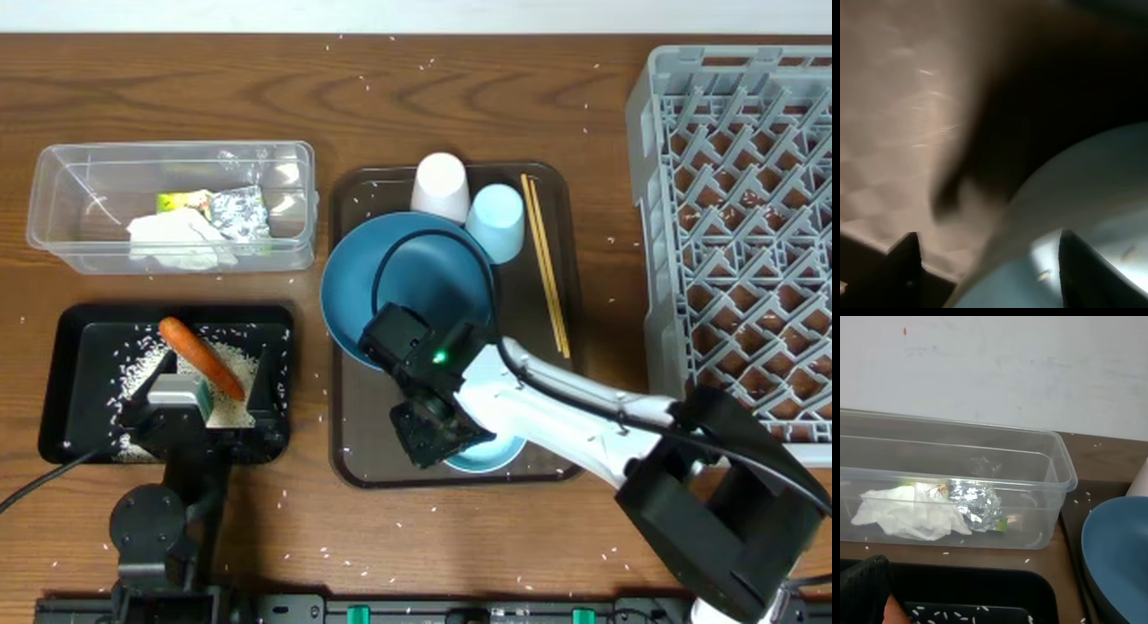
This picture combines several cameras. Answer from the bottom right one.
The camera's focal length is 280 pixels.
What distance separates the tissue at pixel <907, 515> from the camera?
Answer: about 10.7 inches
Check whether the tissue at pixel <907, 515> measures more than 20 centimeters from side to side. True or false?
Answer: false
